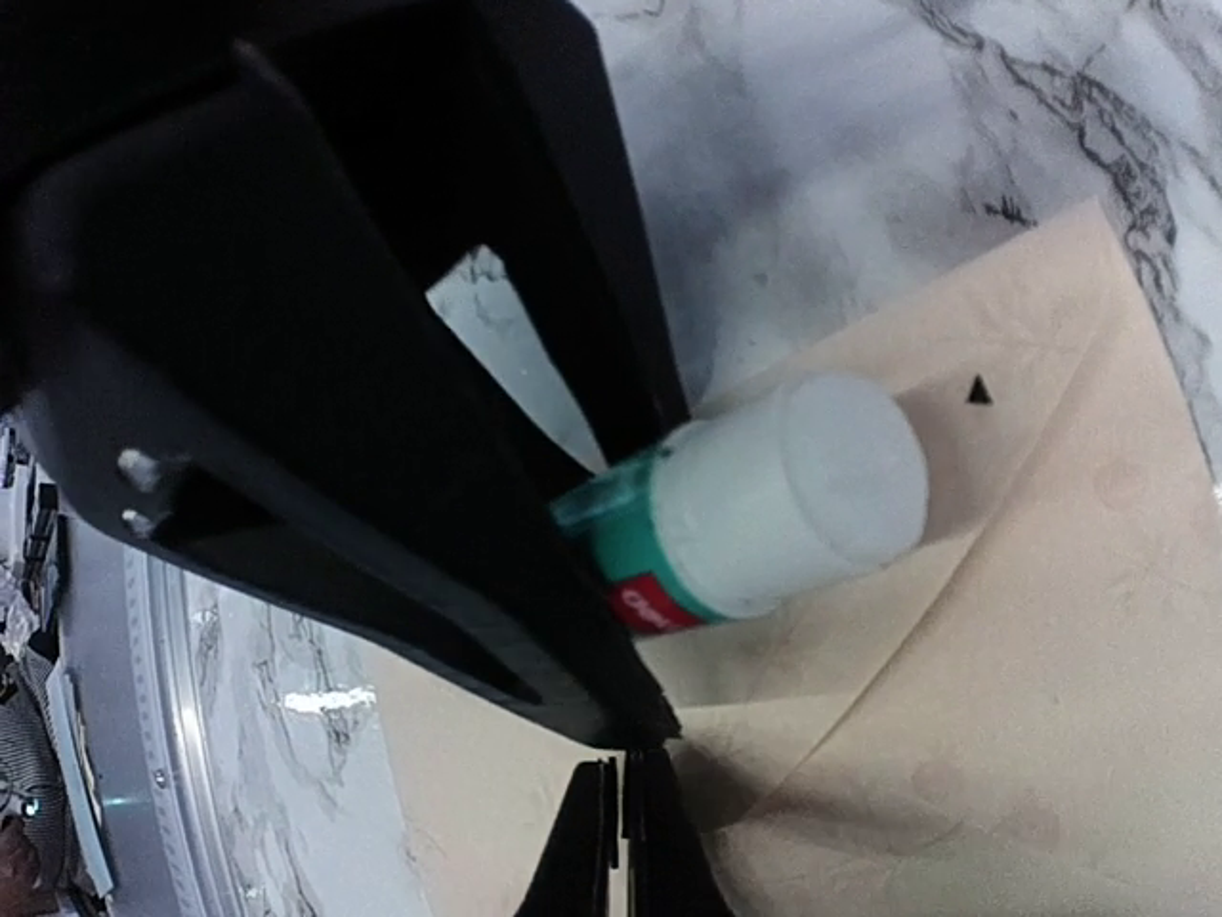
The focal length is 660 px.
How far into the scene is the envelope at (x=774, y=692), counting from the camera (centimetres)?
around 8.8 centimetres
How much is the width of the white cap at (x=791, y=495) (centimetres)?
around 1.6 centimetres
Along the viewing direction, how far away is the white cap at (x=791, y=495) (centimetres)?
around 4.7 centimetres
